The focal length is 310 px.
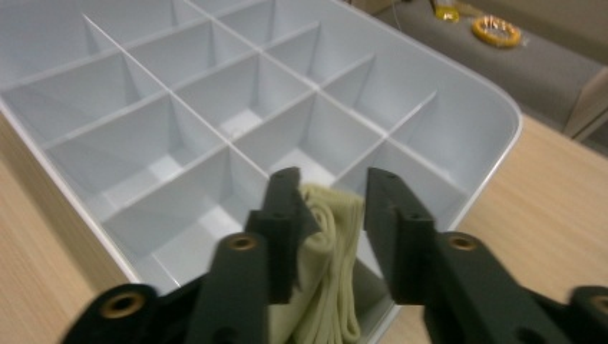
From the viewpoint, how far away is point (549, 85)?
117.9cm

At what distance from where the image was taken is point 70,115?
0.749 feet

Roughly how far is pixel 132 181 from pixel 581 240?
350mm

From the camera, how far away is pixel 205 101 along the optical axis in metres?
0.241

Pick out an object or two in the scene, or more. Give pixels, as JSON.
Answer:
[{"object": "folded pale-yellow cloth", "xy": [326, 280]}]

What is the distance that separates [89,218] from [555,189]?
34.6 centimetres

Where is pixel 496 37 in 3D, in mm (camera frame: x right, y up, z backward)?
(801, 557, -1273)

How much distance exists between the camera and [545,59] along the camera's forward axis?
4.223 ft

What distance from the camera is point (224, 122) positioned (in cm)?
26.9

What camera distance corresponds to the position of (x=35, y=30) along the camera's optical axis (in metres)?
0.227

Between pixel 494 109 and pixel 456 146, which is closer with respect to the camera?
pixel 494 109

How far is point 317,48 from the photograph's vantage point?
0.294 meters

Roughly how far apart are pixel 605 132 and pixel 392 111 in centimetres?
136.0

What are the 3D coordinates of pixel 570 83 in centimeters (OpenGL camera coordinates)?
(104.3, 34.8, -120.5)

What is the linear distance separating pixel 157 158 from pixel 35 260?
9.5 centimetres

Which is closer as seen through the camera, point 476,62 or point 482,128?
point 482,128

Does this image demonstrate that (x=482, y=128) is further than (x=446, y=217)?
Yes

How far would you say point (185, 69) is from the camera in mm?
278
